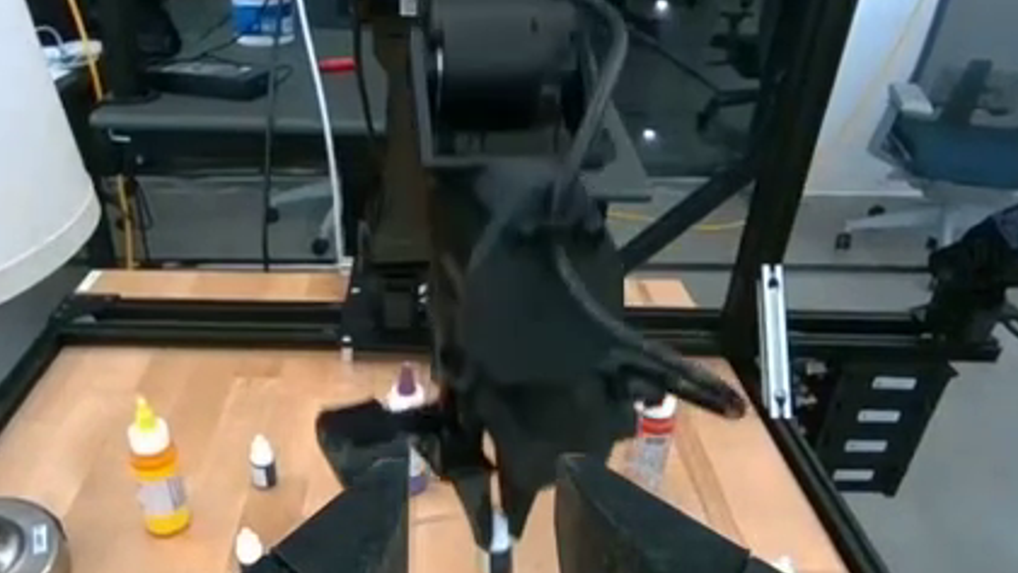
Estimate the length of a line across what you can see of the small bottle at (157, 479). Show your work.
True size ~ 11.1 cm
Opposite edges: (138, 397), (171, 534)
Size in pixels = sqrt((171 - 138)**2 + (534 - 397)**2) = 141 px
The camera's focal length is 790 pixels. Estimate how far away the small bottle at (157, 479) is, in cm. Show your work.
Distance from the camera = focal length * true size / size in pixels = 790 * 11.1 / 141 = 62.2 cm
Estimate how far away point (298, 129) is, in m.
1.10
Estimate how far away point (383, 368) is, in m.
0.84
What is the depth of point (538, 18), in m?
0.32
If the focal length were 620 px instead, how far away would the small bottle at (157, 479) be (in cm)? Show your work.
Distance from the camera = focal length * true size / size in pixels = 620 * 11.1 / 141 = 48.8 cm
